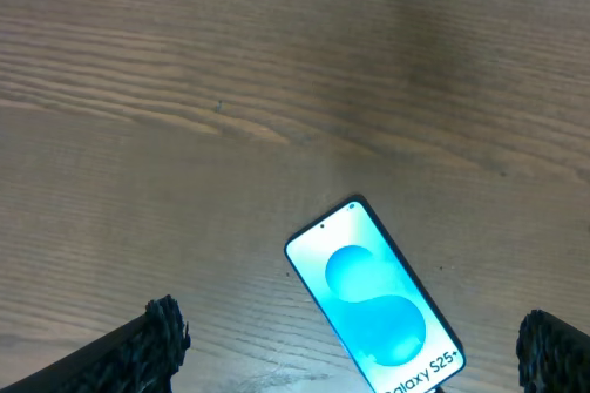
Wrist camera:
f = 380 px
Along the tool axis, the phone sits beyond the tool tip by 6.0 inches.
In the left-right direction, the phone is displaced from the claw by 1.2 inches right.
